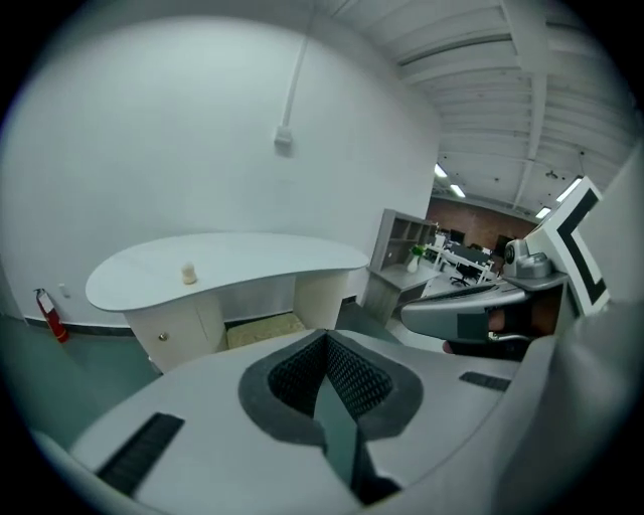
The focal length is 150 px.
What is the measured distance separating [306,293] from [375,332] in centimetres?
90.0

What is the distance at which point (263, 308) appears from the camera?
1.071 meters

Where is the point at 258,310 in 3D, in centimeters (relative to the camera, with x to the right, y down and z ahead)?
(-48.9, 40.7, 105.3)

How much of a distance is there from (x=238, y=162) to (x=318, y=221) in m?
0.613

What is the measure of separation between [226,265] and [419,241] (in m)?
1.979

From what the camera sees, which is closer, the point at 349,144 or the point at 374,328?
the point at 349,144

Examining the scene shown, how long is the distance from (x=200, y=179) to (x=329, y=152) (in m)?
0.777

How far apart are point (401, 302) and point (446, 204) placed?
5.036 meters

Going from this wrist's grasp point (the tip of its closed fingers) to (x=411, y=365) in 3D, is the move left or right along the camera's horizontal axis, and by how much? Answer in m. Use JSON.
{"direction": "right", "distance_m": 0.034}

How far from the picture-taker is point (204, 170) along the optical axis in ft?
1.953

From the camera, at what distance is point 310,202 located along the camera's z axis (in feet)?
3.146

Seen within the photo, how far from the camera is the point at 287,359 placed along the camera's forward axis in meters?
0.070

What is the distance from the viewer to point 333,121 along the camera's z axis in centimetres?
79.5

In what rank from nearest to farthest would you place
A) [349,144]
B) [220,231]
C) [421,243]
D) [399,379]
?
[399,379] → [220,231] → [349,144] → [421,243]

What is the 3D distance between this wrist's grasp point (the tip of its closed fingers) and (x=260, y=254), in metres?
0.543

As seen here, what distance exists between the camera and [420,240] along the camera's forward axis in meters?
1.717

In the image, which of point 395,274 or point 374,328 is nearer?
point 374,328

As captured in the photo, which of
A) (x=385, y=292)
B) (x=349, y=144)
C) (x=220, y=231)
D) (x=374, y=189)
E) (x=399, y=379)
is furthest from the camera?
(x=385, y=292)

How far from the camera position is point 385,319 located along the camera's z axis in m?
1.372

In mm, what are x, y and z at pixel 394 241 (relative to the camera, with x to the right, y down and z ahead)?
(754, -151, 1508)

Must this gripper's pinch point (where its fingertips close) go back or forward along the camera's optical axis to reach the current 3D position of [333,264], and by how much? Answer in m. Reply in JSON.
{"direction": "forward", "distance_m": 0.505}

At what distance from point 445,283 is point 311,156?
399.0cm

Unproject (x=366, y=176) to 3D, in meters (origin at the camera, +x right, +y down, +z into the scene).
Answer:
(0.342, -0.630, 1.091)

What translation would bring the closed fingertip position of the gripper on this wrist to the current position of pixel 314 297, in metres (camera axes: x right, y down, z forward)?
(-0.052, 0.149, 0.621)

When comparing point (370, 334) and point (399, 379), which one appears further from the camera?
point (370, 334)

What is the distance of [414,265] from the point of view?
150.9 centimetres

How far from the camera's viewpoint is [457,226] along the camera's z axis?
425.7 cm
